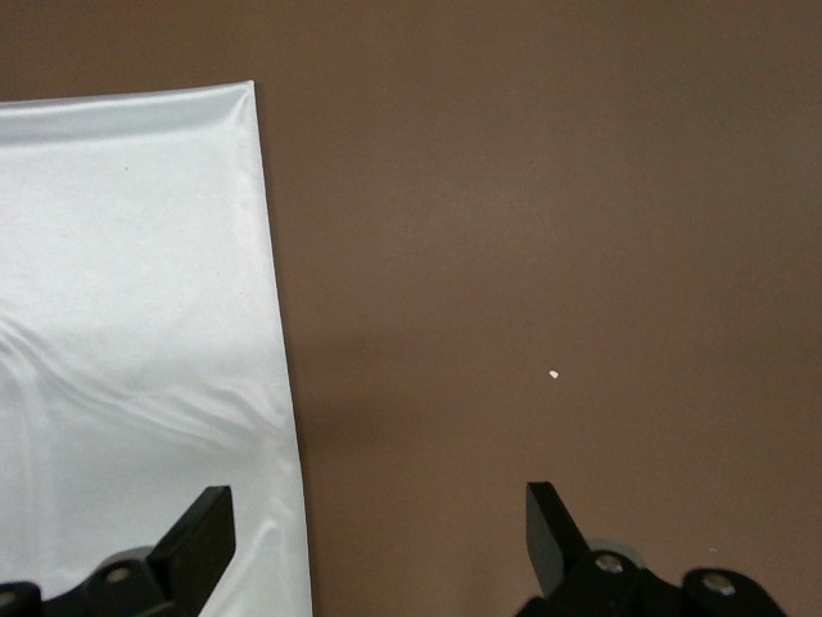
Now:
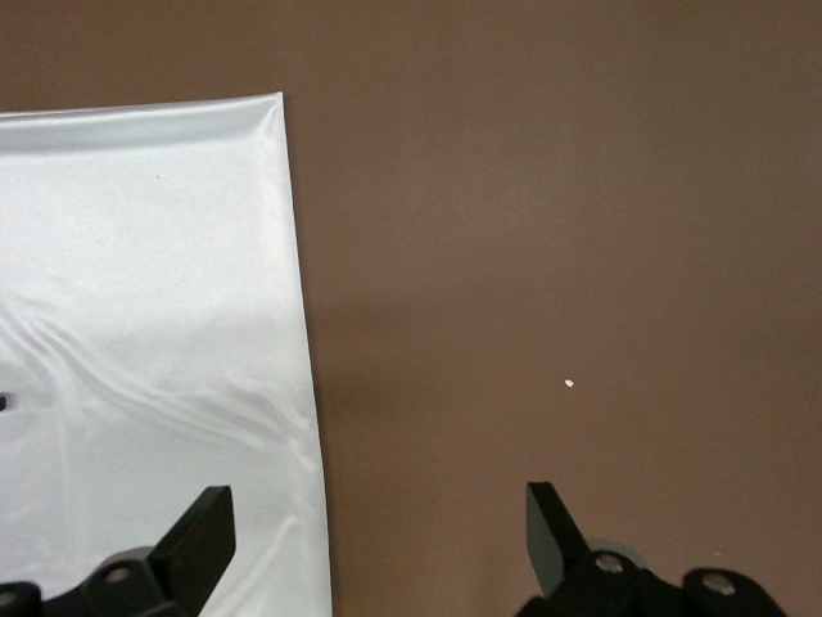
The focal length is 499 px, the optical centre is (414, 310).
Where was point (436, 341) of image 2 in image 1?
[415, 333]
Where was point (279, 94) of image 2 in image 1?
[250, 82]
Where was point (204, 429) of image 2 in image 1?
[176, 430]
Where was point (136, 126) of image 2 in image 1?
[104, 117]
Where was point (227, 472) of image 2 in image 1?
[201, 475]
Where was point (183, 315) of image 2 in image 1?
[153, 311]
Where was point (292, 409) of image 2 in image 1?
[268, 406]
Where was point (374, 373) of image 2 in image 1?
[352, 368]
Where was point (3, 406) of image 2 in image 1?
out of view
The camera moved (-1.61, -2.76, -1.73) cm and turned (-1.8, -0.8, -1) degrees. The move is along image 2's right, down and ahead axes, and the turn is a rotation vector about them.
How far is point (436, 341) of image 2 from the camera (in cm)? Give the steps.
Match in image 1: (415, 333)
Lens distortion: small
Without the rotation = (415, 333) rotated by (1.8, 0.8, 1) degrees = (422, 317)
Shift in y = 317 − 341 = -24 px
Pixels from centre = 317 − 310 = 7 px
Depth = (focal length × move down − pixels from centre × move ahead) ÷ shift = (499 × (-2.76) − 7 × (-1.73)) ÷ (-24) = (-1377.24 − (-12.11)) ÷ (-24) = -1365.13 ÷ (-24) = 56.9 cm
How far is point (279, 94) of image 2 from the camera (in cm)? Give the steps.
Match in image 1: (250, 82)
Lens distortion: small
Without the rotation = (250, 82) rotated by (1.8, 0.8, 1) degrees = (259, 61)
Shift in y = 61 − 94 = -33 px
Pixels from centre = 61 − 310 = -249 px
Depth = (focal length × move down − pixels from centre × move ahead) ÷ shift = (499 × (-2.76) − (-249) × (-1.73)) ÷ (-33) = (-1377.24 − 430.77) ÷ (-33) = -1808.01 ÷ (-33) = 54.8 cm
